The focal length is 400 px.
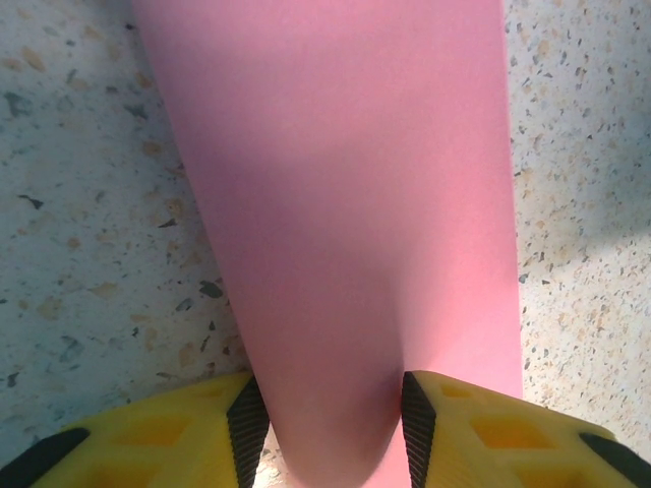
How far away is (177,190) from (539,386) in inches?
5.64

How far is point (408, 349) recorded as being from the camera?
0.107 metres

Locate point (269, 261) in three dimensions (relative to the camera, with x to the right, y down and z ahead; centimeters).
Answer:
(-1.2, 0.4, 8.3)

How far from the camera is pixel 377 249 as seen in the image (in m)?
0.095

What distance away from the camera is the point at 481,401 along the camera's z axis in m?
0.072

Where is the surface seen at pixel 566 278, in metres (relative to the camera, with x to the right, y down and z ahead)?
(0.084, 0.012, 0.136)

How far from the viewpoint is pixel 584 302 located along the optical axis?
0.145m

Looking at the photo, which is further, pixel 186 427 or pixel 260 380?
pixel 260 380

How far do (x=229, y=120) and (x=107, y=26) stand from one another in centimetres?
2.4

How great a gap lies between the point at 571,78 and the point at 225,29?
10.1 cm

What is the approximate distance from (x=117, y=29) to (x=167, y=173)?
0.024 meters

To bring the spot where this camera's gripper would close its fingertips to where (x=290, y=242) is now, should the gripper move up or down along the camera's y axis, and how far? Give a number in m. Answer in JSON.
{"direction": "up", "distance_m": 0.034}

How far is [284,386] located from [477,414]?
0.043m

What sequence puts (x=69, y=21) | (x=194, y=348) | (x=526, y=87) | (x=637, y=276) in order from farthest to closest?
(x=637, y=276) > (x=526, y=87) > (x=194, y=348) > (x=69, y=21)

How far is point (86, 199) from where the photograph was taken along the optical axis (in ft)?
0.225

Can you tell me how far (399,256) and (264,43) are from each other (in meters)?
0.056

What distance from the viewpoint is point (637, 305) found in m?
0.163

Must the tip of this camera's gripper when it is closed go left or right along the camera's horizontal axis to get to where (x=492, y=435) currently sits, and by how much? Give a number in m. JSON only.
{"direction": "right", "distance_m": 0.028}

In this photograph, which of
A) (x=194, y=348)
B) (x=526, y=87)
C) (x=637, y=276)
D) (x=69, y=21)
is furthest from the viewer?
(x=637, y=276)

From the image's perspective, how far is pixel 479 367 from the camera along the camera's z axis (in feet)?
0.410

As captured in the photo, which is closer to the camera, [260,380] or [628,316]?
[260,380]

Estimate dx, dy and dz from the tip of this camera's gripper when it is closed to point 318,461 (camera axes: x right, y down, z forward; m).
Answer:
(-0.003, 0.022, 0.008)

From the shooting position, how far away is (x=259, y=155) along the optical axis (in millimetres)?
77

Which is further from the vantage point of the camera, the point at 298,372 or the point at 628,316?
the point at 628,316

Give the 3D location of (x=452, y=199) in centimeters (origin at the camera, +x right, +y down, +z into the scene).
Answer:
(3.3, -1.1, 10.3)

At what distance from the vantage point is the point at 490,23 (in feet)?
0.318

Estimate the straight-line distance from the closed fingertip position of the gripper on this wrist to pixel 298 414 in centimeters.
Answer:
1.1
